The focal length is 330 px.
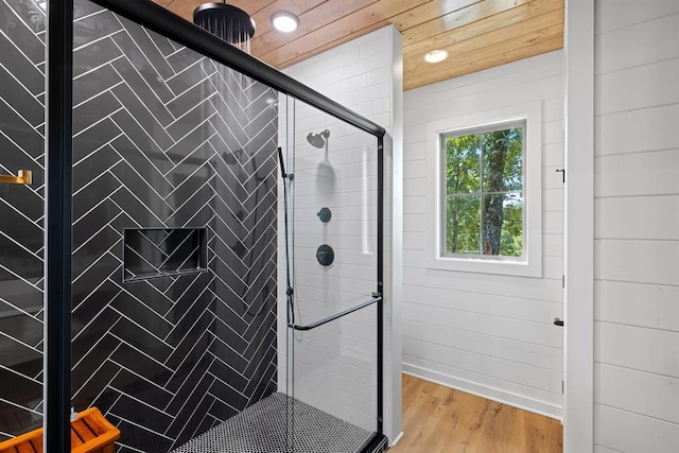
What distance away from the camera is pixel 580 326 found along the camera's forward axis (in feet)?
4.07

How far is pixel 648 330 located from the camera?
3.70 feet

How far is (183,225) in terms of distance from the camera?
1879 millimetres

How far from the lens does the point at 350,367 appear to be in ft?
6.32

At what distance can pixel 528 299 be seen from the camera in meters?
2.32

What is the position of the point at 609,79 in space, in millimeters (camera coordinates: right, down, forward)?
(985, -538, 1195)

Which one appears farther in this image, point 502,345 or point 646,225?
point 502,345

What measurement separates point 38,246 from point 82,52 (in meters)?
0.88

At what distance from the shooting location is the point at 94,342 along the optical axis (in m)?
1.56

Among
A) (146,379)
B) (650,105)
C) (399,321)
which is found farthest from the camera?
(399,321)

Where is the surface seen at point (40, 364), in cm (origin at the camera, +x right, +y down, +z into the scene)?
(-127, 59, 139)

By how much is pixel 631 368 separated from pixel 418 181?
1893mm

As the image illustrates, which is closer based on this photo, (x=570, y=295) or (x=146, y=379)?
(x=570, y=295)

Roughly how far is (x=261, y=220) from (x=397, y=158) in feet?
3.12

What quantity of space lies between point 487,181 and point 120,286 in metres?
2.53

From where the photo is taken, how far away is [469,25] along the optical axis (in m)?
1.90

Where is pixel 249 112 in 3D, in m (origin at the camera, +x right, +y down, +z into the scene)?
(-0.60, -0.75, 2.18)

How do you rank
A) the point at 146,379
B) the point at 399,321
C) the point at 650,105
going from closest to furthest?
the point at 650,105 → the point at 146,379 → the point at 399,321

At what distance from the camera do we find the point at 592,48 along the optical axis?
4.00ft

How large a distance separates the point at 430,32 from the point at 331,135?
904 millimetres

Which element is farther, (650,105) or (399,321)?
(399,321)

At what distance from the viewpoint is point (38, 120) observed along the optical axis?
53.6 inches

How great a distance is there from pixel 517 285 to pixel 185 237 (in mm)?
2257
